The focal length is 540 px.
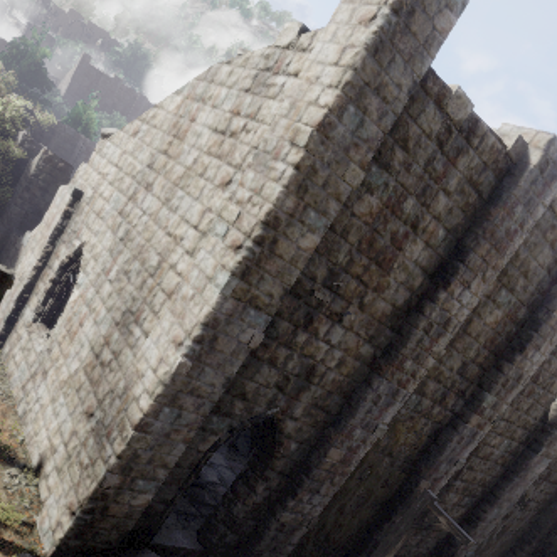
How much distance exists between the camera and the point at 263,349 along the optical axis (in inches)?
421

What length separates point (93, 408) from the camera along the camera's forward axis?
11230 mm

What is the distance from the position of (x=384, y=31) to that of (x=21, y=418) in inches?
490

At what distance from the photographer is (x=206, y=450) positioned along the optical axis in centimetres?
1096

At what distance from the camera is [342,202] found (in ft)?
32.1

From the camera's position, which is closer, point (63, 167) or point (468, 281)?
point (468, 281)

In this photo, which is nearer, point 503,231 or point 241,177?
point 241,177

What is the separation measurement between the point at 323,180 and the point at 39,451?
9200mm

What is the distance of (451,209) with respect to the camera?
11.8 m

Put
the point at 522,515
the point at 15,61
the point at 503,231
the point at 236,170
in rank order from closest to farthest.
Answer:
the point at 236,170 → the point at 503,231 → the point at 522,515 → the point at 15,61

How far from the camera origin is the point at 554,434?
59.5 ft

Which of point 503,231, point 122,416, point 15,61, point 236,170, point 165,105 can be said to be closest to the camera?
point 122,416

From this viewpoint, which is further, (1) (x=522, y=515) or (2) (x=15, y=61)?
(2) (x=15, y=61)

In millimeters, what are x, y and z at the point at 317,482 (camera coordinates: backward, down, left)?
(-12660, 4962, -925)

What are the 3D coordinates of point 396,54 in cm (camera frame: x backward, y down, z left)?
(-920, -343, -179)

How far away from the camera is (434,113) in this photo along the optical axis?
34.8 feet

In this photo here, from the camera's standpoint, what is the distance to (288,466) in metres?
12.5

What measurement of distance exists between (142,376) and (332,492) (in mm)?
6240

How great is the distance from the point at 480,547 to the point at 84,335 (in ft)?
55.4

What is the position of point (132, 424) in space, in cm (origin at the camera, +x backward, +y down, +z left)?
(-941, 269, 269)

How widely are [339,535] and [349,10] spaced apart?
504 inches

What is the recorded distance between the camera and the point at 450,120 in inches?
427

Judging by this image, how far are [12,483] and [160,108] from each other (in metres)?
10.1
